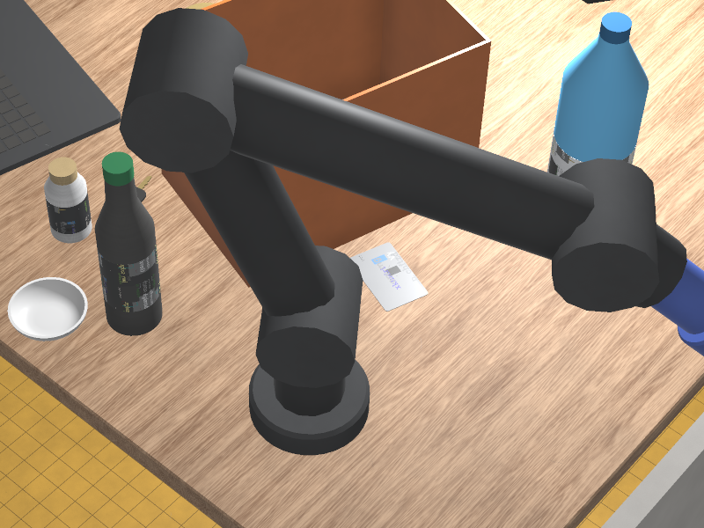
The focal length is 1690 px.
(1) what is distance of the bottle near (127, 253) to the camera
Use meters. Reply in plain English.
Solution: That's 1.69 metres.
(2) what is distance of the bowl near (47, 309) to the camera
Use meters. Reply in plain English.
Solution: That's 1.80 metres.
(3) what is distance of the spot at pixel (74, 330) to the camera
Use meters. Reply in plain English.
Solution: That's 1.76 metres.
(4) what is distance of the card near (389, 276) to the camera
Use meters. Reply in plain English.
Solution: That's 1.85 metres.
